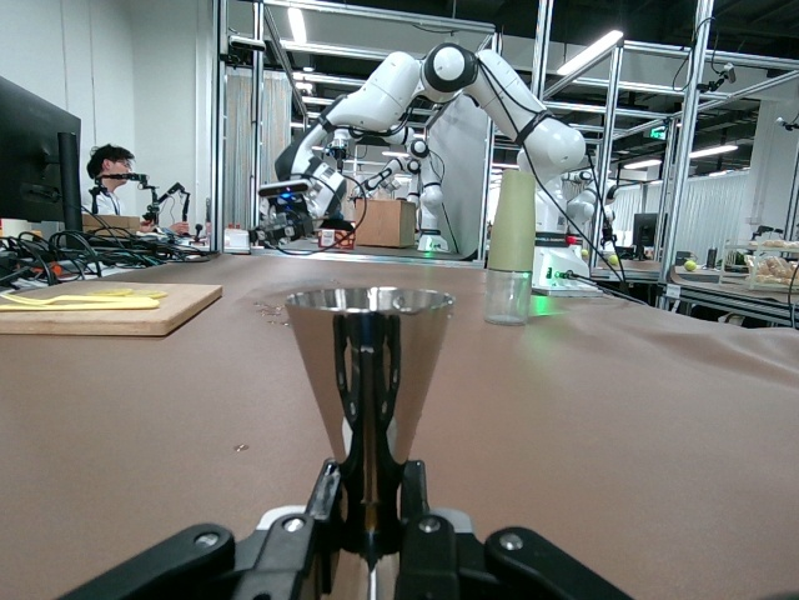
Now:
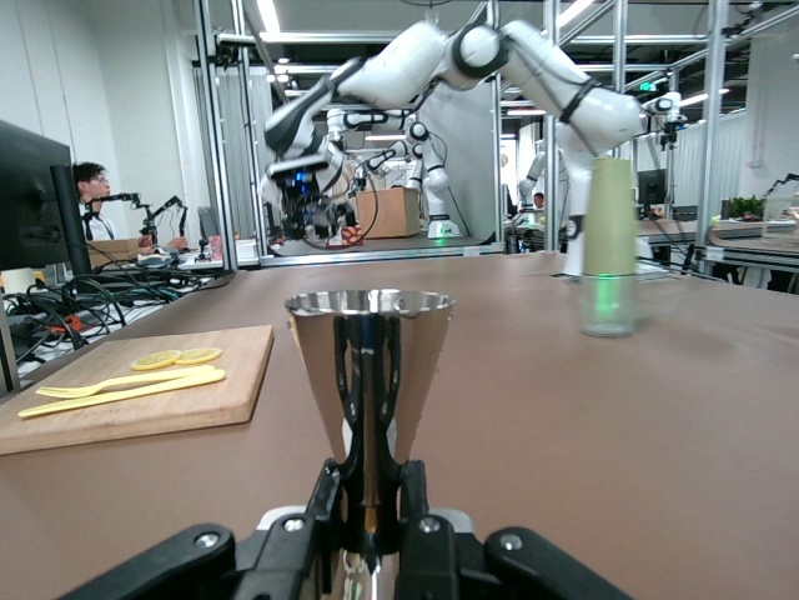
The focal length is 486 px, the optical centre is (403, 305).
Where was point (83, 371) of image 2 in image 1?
[45, 294]
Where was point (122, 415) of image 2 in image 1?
[64, 317]
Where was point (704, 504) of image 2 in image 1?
[463, 404]
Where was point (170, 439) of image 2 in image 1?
[97, 338]
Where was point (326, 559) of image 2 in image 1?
on the gripper
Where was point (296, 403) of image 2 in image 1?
[210, 331]
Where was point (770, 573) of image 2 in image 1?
[467, 432]
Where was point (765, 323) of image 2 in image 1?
[645, 329]
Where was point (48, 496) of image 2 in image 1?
out of view
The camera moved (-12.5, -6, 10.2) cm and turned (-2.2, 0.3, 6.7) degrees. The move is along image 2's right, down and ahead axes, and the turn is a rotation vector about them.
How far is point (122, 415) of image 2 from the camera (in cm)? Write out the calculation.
Match in image 1: (64, 317)
Lens distortion: small
With the camera's turn undone = (64, 317) rotated by (2.2, -0.3, -6.7) degrees = (63, 338)
Shift in y = 338 − 415 = -77 px
Pixels from centre = 338 − 305 = 33 px
Depth = (focal length × move down − pixels from centre × move ahead) / shift = (486 × (-6) − 33 × 10.2) / (-77) = (-2916 − 336.6) / (-77) = -3252.6 / (-77) = 42.2 cm
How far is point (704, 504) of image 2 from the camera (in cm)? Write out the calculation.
Match in image 1: (463, 404)
Lens distortion: small
With the camera's turn undone = (463, 404) rotated by (2.2, -0.3, -6.7) degrees = (470, 377)
Shift in x = 470 − 704 = -234 px
Pixels from centre = 470 − 403 = 67 px
Depth = (focal length × move right − pixels from centre × move ahead) / shift = (486 × (-12.5) − 67 × 10.2) / (-234) = (-6075 − 683.4) / (-234) = -6758.4 / (-234) = 28.9 cm
